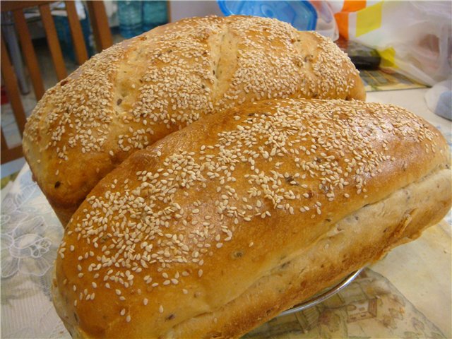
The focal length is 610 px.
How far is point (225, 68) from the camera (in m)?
0.490
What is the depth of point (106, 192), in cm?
42.4
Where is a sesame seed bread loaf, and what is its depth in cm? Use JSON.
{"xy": [170, 92], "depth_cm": 46.6}
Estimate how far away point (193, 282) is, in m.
0.391
